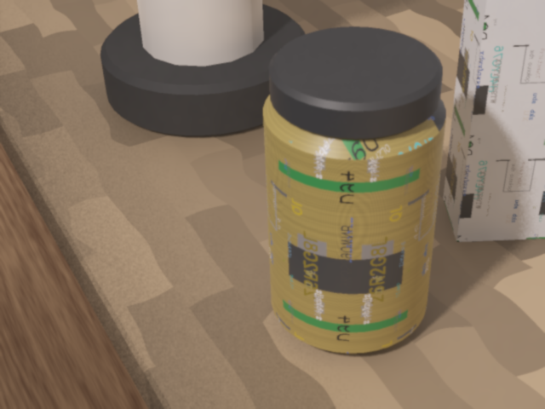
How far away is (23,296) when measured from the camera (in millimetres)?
1341

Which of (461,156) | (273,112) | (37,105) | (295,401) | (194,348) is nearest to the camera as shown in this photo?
(273,112)

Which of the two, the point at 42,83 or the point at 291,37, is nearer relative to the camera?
the point at 291,37

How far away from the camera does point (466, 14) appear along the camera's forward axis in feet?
1.261

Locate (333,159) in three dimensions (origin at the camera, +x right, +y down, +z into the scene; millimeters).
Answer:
(21, -16, 303)

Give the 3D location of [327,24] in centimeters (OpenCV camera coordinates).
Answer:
(4.0, -13.0, 62.6)

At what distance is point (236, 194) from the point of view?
0.462m

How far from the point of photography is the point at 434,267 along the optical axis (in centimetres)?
41.0

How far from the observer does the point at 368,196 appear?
311mm

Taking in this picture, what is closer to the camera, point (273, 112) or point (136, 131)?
point (273, 112)

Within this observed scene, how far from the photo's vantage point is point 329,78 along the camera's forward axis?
0.308 m

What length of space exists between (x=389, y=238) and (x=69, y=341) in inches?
39.82

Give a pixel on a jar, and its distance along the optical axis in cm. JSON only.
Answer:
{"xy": [352, 185], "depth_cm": 30.8}

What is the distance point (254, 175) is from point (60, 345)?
86.2cm

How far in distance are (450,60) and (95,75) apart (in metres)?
0.236

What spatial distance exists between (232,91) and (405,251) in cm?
19.1

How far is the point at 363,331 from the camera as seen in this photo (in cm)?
35.2

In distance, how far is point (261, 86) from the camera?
1.630 feet
